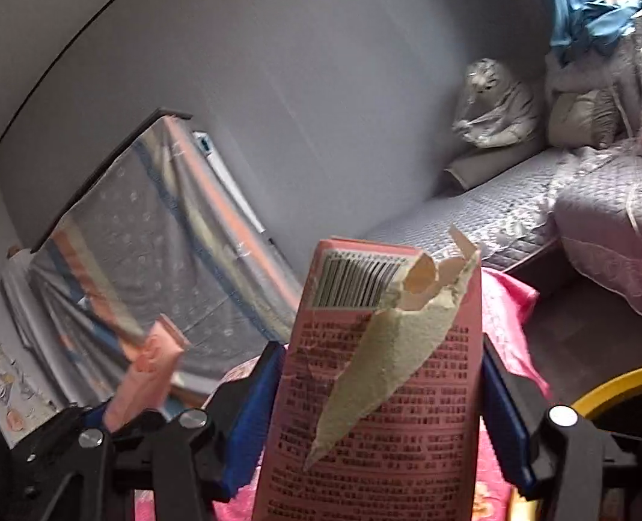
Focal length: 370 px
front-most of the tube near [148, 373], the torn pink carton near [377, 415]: The torn pink carton
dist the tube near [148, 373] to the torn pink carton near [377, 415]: 0.15 m
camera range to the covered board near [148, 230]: 1.80 m
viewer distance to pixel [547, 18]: 1.25 m
